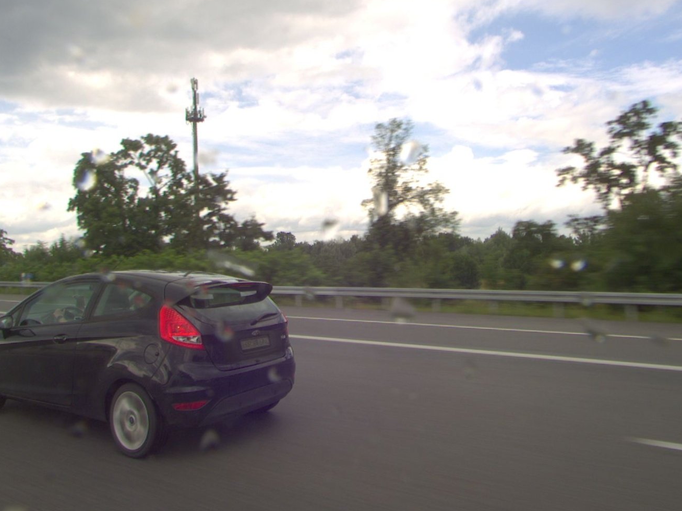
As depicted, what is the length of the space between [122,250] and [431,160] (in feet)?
81.4

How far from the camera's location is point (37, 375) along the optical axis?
183 inches

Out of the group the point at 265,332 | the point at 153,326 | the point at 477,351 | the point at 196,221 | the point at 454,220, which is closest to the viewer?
the point at 265,332

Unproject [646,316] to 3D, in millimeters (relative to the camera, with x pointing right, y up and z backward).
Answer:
(10233, -1965, -17341)

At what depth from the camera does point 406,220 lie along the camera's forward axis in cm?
3832

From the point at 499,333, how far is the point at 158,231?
32864 millimetres

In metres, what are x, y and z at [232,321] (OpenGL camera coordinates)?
(-0.75, -0.44, -3.52)

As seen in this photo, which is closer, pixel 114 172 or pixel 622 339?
pixel 622 339

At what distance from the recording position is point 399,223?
38.9 m

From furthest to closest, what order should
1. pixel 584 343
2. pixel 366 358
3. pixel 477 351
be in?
pixel 584 343 → pixel 477 351 → pixel 366 358

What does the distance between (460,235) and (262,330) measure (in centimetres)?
3933

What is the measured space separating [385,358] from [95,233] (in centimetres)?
3311

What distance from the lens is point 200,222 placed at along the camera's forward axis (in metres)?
35.4

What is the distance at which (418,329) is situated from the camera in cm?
1241

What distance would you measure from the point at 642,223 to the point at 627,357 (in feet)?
34.8

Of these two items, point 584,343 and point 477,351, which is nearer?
point 477,351

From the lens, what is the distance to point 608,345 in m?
9.97

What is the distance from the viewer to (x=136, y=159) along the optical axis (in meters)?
43.8

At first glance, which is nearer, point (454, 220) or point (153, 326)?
point (153, 326)

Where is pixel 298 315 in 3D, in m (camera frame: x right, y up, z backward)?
(-0.30, -0.41, -3.65)

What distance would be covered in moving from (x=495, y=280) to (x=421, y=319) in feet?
28.9

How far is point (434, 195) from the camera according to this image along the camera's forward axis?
38.9 metres

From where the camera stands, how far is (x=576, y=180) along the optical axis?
31645mm
